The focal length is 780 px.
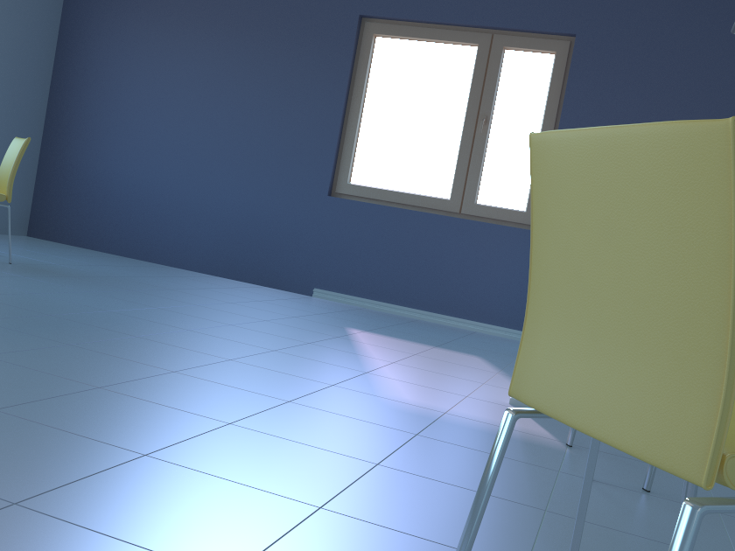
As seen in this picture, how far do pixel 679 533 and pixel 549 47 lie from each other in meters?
4.60

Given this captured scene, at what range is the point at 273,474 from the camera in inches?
63.0

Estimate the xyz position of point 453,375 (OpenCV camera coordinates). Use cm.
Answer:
(36, 41, 320)

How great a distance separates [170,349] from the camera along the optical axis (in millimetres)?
2704

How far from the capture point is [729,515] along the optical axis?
188 cm

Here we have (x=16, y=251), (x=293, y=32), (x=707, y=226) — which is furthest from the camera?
(x=293, y=32)

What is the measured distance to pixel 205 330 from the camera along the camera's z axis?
3235mm

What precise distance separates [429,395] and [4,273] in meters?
2.37

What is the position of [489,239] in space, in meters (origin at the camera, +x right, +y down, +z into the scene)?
(0.80, -0.24, 5.05)

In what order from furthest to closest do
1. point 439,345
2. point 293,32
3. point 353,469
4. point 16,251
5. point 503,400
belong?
1. point 293,32
2. point 16,251
3. point 439,345
4. point 503,400
5. point 353,469

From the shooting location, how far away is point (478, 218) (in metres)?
5.13

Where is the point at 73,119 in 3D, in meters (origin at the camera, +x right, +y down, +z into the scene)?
(-2.29, -1.22, 6.08)

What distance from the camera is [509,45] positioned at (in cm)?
505

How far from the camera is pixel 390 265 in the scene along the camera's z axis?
5.26m

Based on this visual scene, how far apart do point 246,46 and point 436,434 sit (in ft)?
13.7

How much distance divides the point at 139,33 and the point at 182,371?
13.9 feet

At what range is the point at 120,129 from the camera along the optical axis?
5.94 meters

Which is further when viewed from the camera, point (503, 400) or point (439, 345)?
point (439, 345)

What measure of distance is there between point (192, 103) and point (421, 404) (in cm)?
392

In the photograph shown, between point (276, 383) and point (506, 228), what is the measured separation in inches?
114

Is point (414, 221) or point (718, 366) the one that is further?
point (414, 221)

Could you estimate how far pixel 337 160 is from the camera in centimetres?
545
